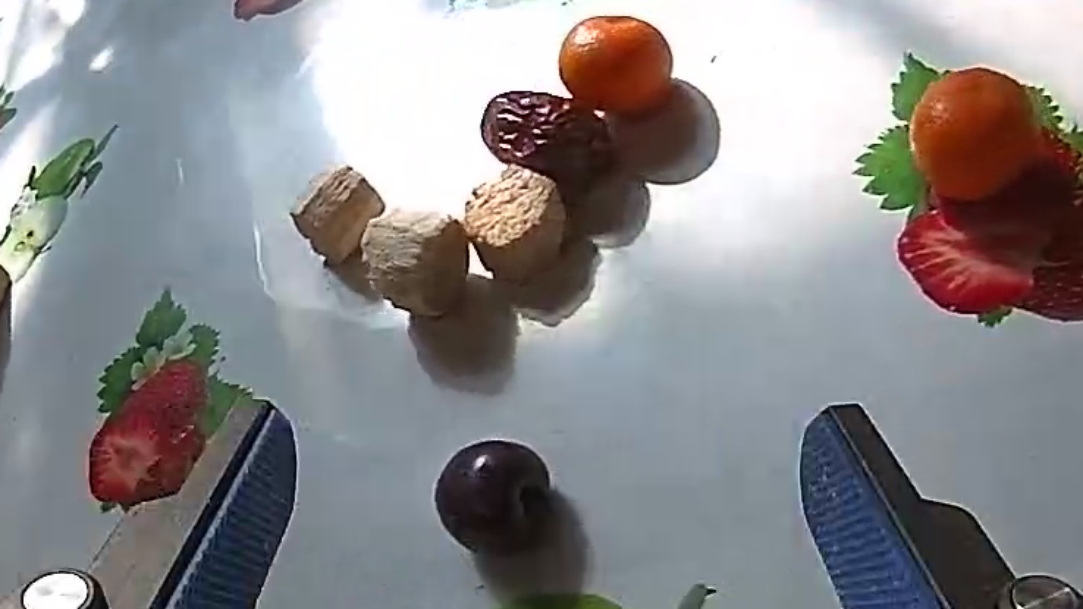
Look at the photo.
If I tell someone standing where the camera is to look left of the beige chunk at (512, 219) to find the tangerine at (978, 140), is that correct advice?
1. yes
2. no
2
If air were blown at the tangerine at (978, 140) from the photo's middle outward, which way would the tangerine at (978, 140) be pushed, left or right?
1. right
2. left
1
